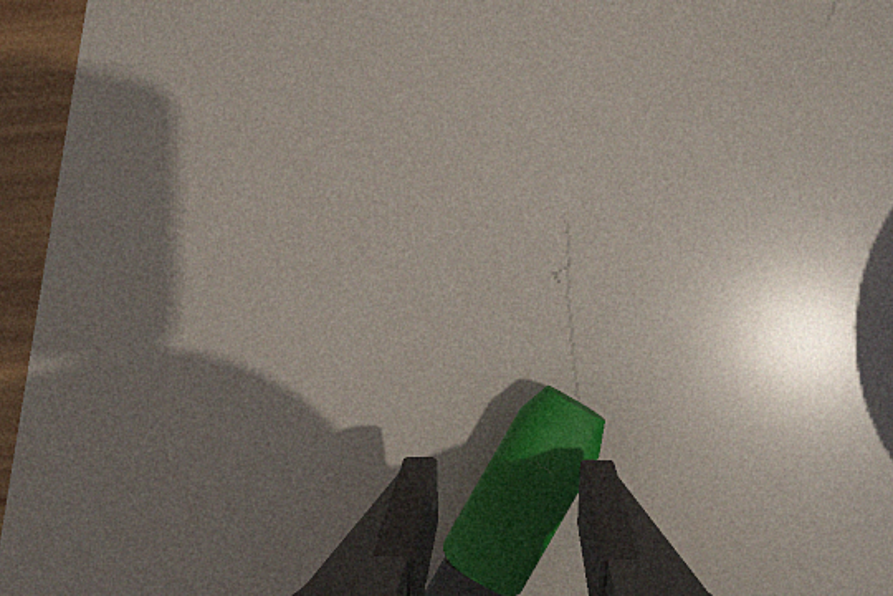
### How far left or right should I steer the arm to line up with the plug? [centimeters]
Right: 0.2 centimeters

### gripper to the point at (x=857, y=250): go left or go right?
Right

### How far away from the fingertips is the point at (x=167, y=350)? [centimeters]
Around 7.1 centimeters

